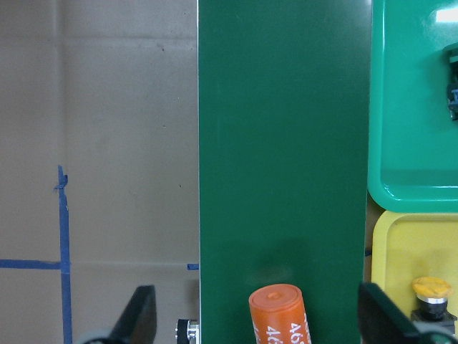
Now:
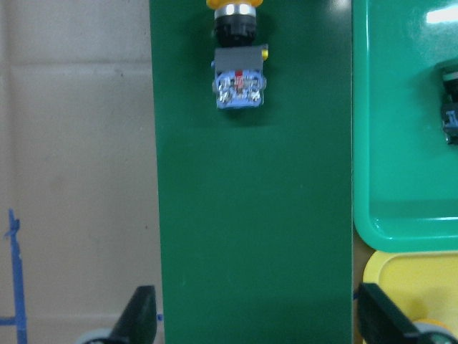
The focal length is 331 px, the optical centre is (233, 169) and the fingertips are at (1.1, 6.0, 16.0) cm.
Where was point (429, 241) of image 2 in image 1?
[434, 204]
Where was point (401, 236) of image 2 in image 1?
[409, 199]
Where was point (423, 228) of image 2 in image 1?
[428, 193]
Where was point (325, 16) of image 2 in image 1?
[350, 2]
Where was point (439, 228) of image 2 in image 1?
[443, 194]
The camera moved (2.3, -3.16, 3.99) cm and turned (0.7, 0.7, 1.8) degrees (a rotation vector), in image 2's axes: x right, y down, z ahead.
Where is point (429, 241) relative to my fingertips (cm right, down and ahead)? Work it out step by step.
In image 1: (434, 204)
Lens distortion: small
Corrected for the turn = (434, 204) rotated by (-0.7, -0.7, -1.8) degrees = (430, 202)
Disparity in y = 202 - 241 = -39 px
Pixels from centre = 202 - 169 = 33 px
Depth = (focal length * move down - pixels from centre * move ahead) / disparity = (331 * (-3.16) - 33 * 3.99) / (-39) = (-1045.96 - 131.67) / (-39) = -1177.63 / (-39) = 30.2 cm
Right of the camera: about 18.0 cm
Down from the camera: about 6.6 cm
Offset = (right, down, depth) - fingertips = (18.0, 6.6, 30.2) - (1.1, 6.0, 16.0) = (16.9, 0.6, 14.2) cm
Between the fingers? no
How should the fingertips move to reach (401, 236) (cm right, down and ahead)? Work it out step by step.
In image 1: (409, 199)
Lens distortion: small
Corrected for the turn = (409, 199) rotated by (-0.7, -0.7, -1.8) degrees = (405, 197)
Disparity in y = 197 - 236 = -39 px
Pixels from centre = 197 - 169 = 28 px
Depth = (focal length * move down - pixels from centre * move ahead) / disparity = (331 * (-3.16) - 28 * 3.99) / (-39) = (-1045.96 - 111.72) / (-39) = -1157.68 / (-39) = 29.7 cm
Right of the camera = (x - centre x) * depth / focal length = (401 - 233) * 29.7 / 331 = 15.1 cm
Down from the camera = (y - centre y) * depth / focal length = (236 - 169) * 29.7 / 331 = 6.0 cm
Offset = (right, down, depth) - fingertips = (15.1, 6.0, 29.7) - (1.1, 6.0, 16.0) = (14.0, 0.0, 13.7) cm
Between the fingers? no
